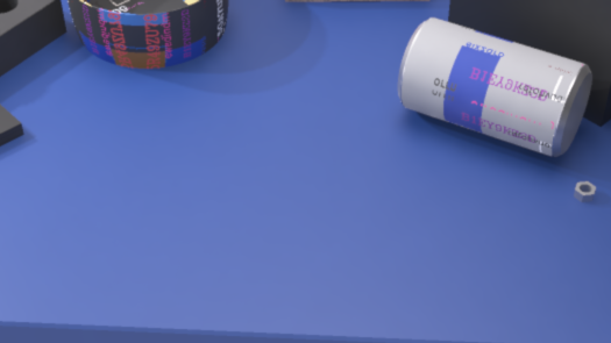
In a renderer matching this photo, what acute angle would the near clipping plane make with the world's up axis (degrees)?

42 deg

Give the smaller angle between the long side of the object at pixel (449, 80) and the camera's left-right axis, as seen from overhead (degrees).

29 deg

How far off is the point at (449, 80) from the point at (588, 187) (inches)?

4.7 inches

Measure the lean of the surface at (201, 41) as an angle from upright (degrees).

7 deg

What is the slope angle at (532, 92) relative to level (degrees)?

44 deg

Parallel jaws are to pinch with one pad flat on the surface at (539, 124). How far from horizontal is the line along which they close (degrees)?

12 deg

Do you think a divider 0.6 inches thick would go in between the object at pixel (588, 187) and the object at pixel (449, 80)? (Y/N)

Y

